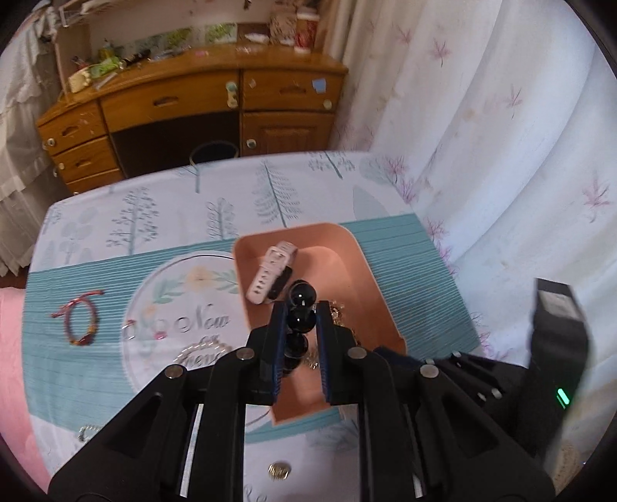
Not the pixel distance, the real one: how far is the tabletop at pixel (116, 278) from the shallow pink plastic tray at pixel (370, 278)?
[A] 6.7 centimeters [B] 29.9 centimeters [C] 14.1 centimeters
B
Tell me how far into the scene the spot at (139, 139) sits, measured from the camera.
[A] 137.6 centimeters [B] 297.7 centimeters [C] 63.6 centimeters
C
What is the true 3D distance from the spot at (339, 294) to the spot at (139, 139)?
[A] 152.1 centimeters [B] 83.8 centimeters
B
Give the depth of the shallow pink plastic tray at pixel (370, 278) relative to the camera.
[A] 65.1 centimeters [B] 109.7 centimeters [C] 38.6 centimeters [D] 22.9 centimeters
D
Guess how far the spot at (252, 288) is from the lens.
[A] 5.6 centimeters [B] 20.4 centimeters [C] 10.7 centimeters [D] 38.9 centimeters
B
